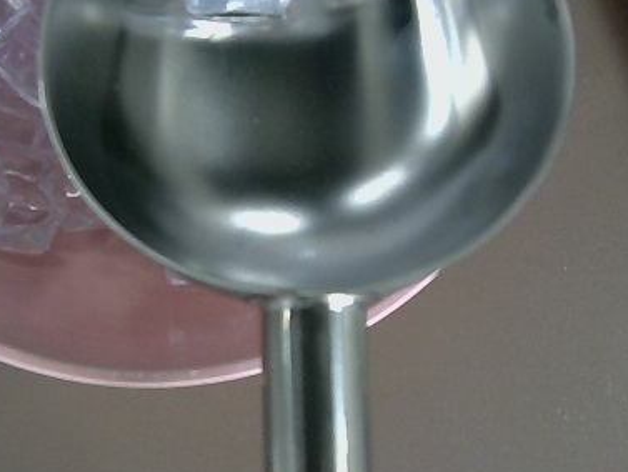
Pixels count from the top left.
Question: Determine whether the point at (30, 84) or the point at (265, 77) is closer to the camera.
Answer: the point at (265, 77)

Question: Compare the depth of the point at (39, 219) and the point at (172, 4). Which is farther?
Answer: the point at (39, 219)

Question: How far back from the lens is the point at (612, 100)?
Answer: approximately 30.6 cm

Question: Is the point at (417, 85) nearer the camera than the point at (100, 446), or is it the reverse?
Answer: the point at (417, 85)

